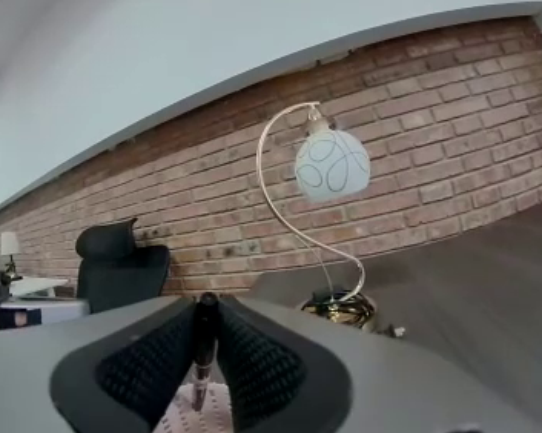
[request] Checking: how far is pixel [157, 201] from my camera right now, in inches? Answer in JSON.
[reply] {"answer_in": 37.2}
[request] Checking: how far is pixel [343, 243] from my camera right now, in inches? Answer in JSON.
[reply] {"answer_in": 31.1}
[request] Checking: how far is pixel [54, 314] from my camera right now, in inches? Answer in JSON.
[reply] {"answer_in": 7.2}
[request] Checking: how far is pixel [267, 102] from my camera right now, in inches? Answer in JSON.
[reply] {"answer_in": 31.7}
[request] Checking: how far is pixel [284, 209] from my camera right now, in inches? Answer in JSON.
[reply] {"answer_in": 32.5}
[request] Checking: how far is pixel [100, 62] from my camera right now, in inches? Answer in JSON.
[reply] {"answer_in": 32.3}
